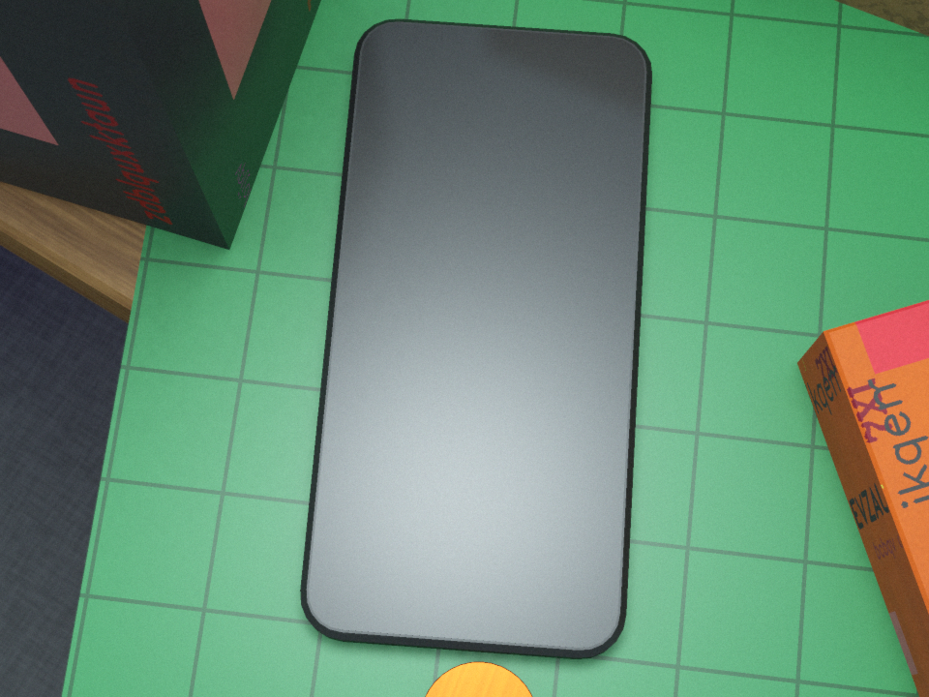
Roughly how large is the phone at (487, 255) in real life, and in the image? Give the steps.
Physical size ≈ 14.4 cm
Endpoints: (460, 650), (504, 26)
Apparent size = √((504 - 460)² + (650 - 26)²) = 626 px
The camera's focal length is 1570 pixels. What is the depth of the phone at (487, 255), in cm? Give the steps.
Distance from the camera = focal length × physical size / apparent size = 1570 × 14.4 / 626 = 36.1 cm
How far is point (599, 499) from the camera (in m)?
0.340
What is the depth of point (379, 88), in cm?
36.4
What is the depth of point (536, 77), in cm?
36.5
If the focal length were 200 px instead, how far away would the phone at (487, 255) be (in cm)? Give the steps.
Distance from the camera = focal length × physical size / apparent size = 200 × 14.4 / 626 = 4.6 cm
